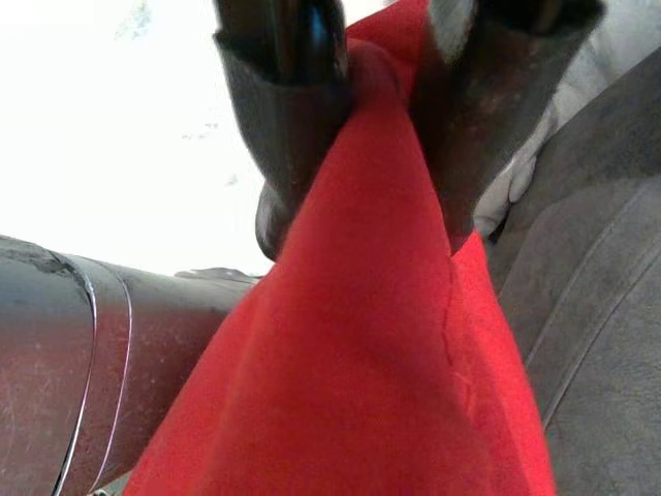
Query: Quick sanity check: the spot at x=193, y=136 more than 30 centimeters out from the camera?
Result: Yep.
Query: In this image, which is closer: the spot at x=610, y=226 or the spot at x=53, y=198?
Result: The spot at x=610, y=226.
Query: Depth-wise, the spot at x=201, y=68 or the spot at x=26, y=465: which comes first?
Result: The spot at x=26, y=465.
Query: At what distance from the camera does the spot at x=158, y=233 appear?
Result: About 64.0 centimeters.
